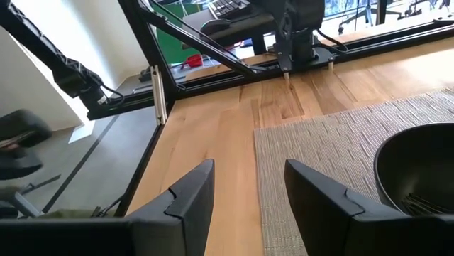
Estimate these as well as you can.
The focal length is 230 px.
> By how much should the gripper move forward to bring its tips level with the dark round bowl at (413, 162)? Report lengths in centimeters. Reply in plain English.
12.7 cm forward.
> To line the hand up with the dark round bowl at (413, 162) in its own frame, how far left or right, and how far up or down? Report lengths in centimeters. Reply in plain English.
It's 19.1 cm right and 6.8 cm down in the gripper's frame.
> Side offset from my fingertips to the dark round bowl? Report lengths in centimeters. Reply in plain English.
19.1 cm right, approximately.
